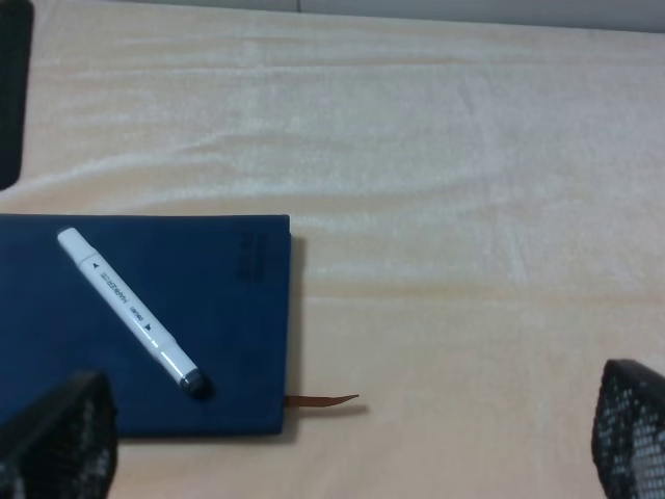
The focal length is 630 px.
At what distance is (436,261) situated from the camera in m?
0.447

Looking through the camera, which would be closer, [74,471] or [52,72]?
[74,471]

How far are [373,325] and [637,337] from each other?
0.555 ft

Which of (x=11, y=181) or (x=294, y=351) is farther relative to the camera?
(x=11, y=181)

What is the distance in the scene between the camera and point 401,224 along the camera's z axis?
0.467 m

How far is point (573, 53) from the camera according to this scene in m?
0.600

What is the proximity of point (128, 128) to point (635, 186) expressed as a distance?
40.8 centimetres

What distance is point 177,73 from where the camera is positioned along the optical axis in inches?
22.62

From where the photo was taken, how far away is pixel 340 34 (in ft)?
2.020

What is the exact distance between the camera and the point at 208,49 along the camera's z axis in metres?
0.598

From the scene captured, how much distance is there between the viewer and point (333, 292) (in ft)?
1.408

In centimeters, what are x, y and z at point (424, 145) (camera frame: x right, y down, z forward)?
(7.3, -8.6, 52.1)

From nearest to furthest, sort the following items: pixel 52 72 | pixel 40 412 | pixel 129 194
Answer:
pixel 40 412, pixel 129 194, pixel 52 72

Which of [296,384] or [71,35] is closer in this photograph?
[296,384]

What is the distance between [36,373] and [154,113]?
0.251 meters

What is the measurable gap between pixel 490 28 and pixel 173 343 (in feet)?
1.463

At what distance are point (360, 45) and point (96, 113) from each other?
0.248m

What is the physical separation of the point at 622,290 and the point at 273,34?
390mm

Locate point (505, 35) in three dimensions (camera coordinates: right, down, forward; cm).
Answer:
(16.5, -20.7, 61.7)

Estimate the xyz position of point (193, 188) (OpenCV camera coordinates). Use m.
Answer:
(-0.108, -0.047, 0.487)

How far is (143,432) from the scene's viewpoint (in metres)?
0.358

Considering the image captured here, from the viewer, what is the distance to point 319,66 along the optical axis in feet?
1.919

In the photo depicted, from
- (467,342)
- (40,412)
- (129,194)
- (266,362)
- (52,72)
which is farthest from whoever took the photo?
(52,72)
